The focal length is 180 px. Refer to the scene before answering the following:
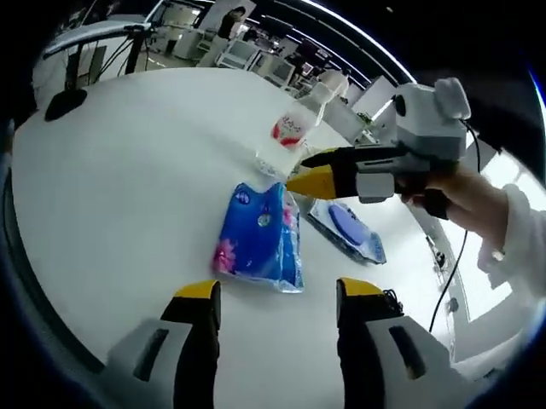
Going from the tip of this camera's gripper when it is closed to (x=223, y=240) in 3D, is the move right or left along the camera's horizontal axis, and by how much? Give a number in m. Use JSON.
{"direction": "left", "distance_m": 0.055}

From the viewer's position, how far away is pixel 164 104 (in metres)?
0.264

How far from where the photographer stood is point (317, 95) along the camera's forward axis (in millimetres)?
220

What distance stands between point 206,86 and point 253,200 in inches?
16.42

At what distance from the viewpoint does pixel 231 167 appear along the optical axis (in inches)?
10.57

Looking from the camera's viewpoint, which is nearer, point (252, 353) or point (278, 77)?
point (252, 353)

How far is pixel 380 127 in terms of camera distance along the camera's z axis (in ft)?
15.666

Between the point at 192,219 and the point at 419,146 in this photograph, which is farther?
the point at 192,219

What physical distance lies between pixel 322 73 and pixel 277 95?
2120 mm

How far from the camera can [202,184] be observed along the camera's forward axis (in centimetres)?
21.8

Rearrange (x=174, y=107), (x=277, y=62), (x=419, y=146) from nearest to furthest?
1. (x=419, y=146)
2. (x=174, y=107)
3. (x=277, y=62)

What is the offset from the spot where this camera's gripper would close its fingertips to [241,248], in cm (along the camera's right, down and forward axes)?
(-3.6, -0.3, 5.8)

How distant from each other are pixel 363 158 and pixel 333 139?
0.681m

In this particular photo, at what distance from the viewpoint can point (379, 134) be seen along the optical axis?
15.730 feet

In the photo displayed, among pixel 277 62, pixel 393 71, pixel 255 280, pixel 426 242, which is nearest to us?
pixel 255 280

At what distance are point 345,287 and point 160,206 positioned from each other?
0.188m

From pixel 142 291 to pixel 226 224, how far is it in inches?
4.62

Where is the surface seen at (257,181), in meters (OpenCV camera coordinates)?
(-0.034, -0.033, 0.283)

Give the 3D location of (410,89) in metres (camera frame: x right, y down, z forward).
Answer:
(0.115, -0.099, 0.101)

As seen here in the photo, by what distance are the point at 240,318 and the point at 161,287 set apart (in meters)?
0.079

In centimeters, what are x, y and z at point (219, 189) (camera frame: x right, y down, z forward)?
(-7.8, -1.7, 22.9)

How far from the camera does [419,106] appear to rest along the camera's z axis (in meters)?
0.099

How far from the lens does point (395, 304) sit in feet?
0.933

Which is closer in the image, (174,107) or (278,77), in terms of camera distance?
(174,107)

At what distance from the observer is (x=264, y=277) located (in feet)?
0.525

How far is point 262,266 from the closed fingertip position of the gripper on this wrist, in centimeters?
5.0

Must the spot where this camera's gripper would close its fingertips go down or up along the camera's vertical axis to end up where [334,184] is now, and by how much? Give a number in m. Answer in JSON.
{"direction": "up", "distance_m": 0.066}
